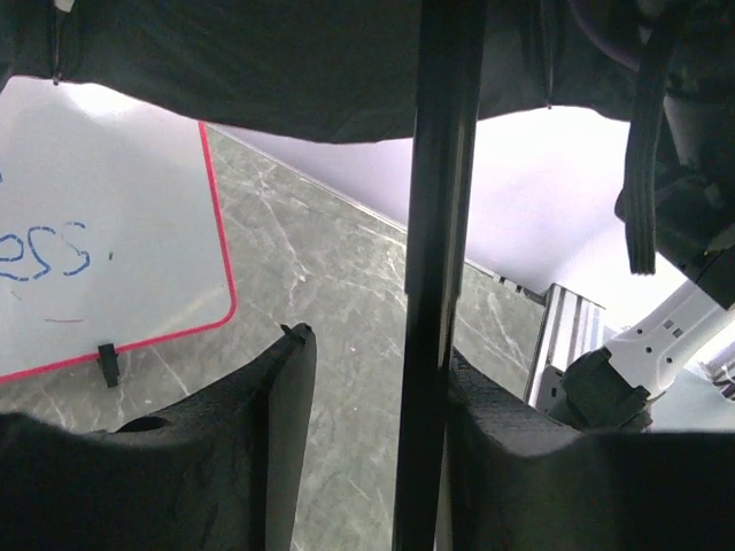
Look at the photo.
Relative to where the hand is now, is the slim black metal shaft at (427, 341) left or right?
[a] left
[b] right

[b] right

